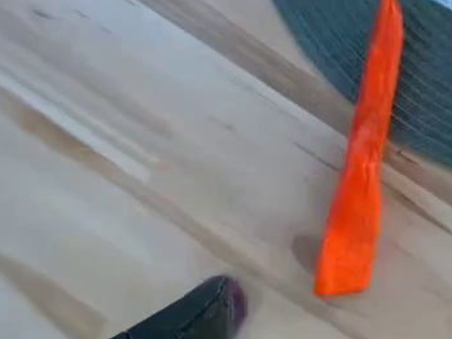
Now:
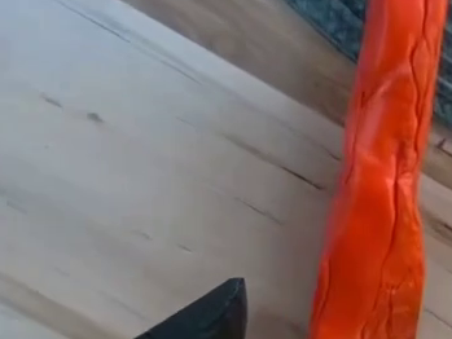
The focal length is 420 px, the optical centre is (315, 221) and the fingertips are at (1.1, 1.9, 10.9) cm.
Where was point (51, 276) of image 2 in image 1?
[198, 209]
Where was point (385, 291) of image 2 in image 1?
[360, 216]
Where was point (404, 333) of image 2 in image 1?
[369, 238]
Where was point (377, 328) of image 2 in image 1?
[355, 235]
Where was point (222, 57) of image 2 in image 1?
[293, 102]
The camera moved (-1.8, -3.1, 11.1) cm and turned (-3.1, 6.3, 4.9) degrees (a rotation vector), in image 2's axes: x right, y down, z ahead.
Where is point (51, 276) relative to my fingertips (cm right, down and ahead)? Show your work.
In image 1: (198, 209)
Lens distortion: small
Without the rotation = (198, 209) rotated by (3.1, -6.3, -4.9) degrees = (145, 198)
Parallax in x = 145 − 51 = 94 px
Pixels from centre = 145 − 315 = -170 px
Depth = (focal length × move right − pixels from centre × move ahead) / parallax = (420 × (-1.8) − (-170) × 11.1) / 94 = (-756 − (-1887)) / 94 = 1131 / 94 = 12.0 cm
Right of the camera ≈ -7.7 cm
Down from the camera ≈ 1.6 cm
Offset = (right, down, depth) − fingertips = (-7.7, 1.6, 12.0) − (1.1, 1.9, 10.9) = (-8.8, -0.3, 1.1) cm
If I closed now, would that point be between the fingertips? no
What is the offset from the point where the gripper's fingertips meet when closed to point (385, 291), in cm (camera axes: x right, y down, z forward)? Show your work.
In image 1: (360, 216)
Lens distortion: small
Without the rotation = (360, 216) rotated by (3.1, -6.3, -4.9) degrees = (312, 191)
Parallax in y = 191 − 291 = -100 px
Pixels from centre = 191 − 221 = -30 px
Depth = (focal length × move down − pixels from centre × move ahead) / parallax = (420 × (-3.1) − (-30) × 11.1) / (-100) = (-1302 − (-333)) / (-100) = -969 / (-100) = 9.7 cm
Right of the camera = (x − centre x) × depth / focal length = (385 − 315) × 9.7 / 420 = 1.6 cm
Down from the camera = (y − centre y) × depth / focal length = (291 − 221) × 9.7 / 420 = 1.6 cm
Offset = (right, down, depth) − fingertips = (1.6, 1.6, 9.7) − (1.1, 1.9, 10.9) = (0.5, -0.3, -1.2) cm
If I closed now, would that point be between the fingertips? yes
